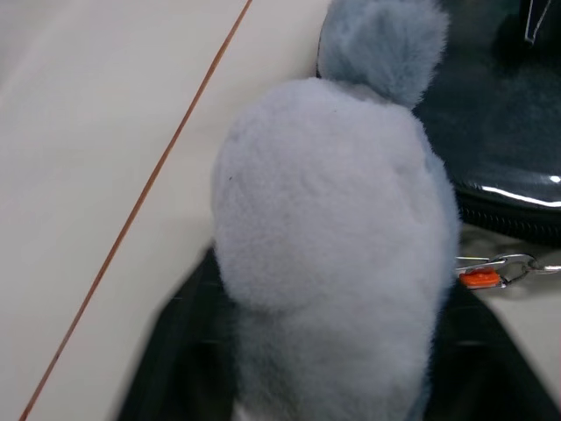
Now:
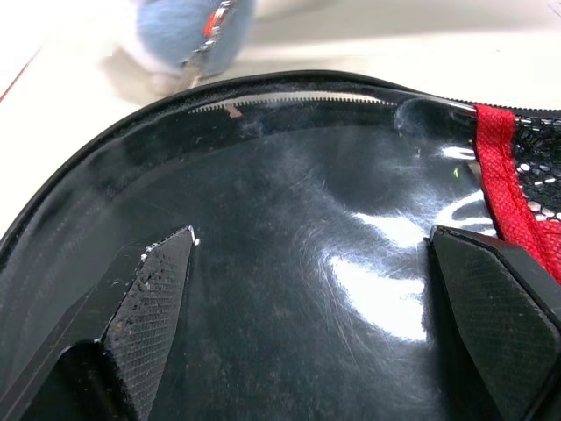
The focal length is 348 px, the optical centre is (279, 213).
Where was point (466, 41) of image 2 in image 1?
out of view
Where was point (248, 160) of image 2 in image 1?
out of view
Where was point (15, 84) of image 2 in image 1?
out of view
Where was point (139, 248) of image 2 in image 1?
on the gripper
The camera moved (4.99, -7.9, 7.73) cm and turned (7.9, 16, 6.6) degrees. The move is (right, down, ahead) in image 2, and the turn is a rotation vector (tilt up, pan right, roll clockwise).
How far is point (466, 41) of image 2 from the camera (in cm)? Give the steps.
Match in image 1: out of view, so can't triangulate
Depth ~ 17.8 cm
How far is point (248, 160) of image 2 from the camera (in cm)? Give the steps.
Match in image 1: out of view, so can't triangulate
Depth ~ 12.3 cm
